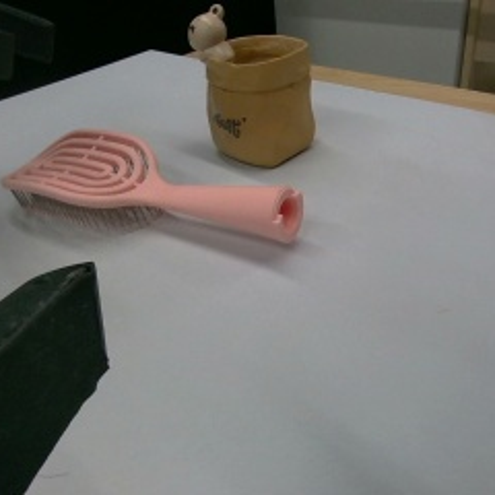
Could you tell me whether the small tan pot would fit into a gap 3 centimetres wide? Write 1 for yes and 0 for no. 0
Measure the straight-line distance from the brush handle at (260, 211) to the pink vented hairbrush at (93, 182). ~12.2 centimetres.
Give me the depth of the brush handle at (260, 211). ~23.7 centimetres.
